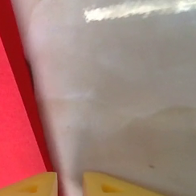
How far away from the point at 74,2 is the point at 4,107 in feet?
0.15

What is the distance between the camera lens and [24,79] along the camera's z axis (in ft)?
0.32

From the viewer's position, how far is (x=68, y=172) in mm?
101

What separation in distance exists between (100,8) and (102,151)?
0.04 m

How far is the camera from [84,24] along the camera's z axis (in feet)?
0.26

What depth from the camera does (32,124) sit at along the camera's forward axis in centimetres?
10.0

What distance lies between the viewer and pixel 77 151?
9.7 centimetres

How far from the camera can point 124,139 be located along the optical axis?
0.280 ft

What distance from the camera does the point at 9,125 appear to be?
0.347 ft

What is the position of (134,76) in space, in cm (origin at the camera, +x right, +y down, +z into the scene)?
(0.9, -0.5, 7.7)

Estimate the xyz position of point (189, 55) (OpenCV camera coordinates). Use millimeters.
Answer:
(19, -9, 69)

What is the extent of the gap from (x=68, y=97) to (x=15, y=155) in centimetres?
3.3

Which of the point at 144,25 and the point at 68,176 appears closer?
the point at 144,25

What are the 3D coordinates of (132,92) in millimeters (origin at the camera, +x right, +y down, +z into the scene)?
(8, -1, 79)

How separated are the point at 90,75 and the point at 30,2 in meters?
0.03

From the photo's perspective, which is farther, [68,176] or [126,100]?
[68,176]

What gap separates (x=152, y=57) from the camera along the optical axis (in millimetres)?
73

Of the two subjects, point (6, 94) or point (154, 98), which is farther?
point (6, 94)

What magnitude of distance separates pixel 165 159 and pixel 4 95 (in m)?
0.05

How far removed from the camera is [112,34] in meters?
0.08
